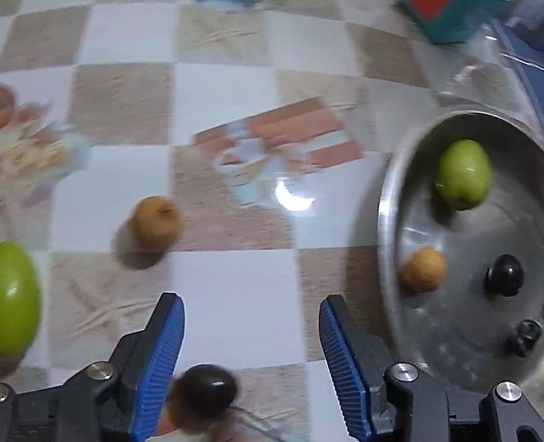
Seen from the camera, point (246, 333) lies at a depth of 17.6 centimetres.
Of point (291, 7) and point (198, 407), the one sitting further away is point (291, 7).
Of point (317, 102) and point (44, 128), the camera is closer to point (44, 128).
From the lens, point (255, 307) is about 18.1 centimetres away.
